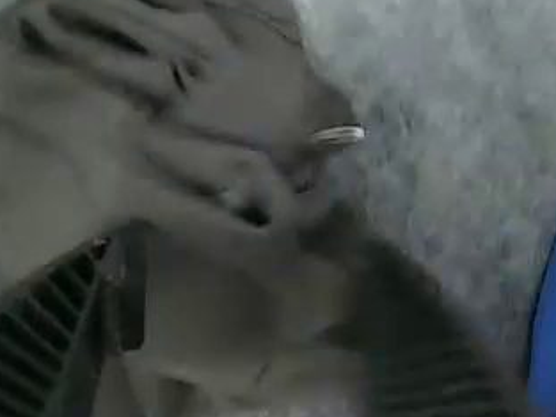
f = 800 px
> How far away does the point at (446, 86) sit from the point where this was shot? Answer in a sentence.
The z-distance from the camera to the point at (446, 86) is 11.3 in.
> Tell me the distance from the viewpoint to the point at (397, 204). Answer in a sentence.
The point at (397, 204) appears at a camera distance of 11.3 in.
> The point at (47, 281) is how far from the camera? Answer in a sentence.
Seen from the camera, the point at (47, 281) lies at a depth of 4.4 in.
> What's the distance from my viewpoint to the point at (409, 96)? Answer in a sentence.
The camera is separated from the point at (409, 96) by 11.2 in.
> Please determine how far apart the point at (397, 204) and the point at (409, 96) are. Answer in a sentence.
The real-world distance between the point at (397, 204) and the point at (409, 96) is approximately 1.5 in.
